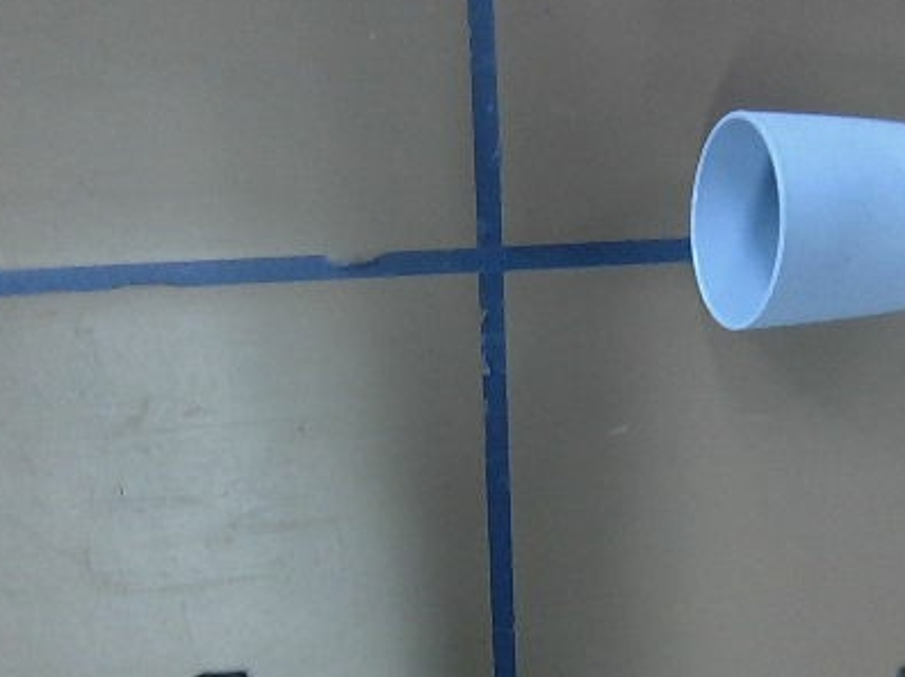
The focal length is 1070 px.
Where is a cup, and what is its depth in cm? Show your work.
Position in the image: (824, 217)
Opposite edges: (862, 119), (862, 315)
Span in pixels = 315 − 119 = 196 px
Real span ≈ 6.7 cm
Depth = focal length × real span / span in pixels = 1070 × 6.7 / 196 = 36.6 cm
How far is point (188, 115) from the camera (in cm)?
38.8
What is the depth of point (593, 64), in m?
0.399
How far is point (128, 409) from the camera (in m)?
0.412
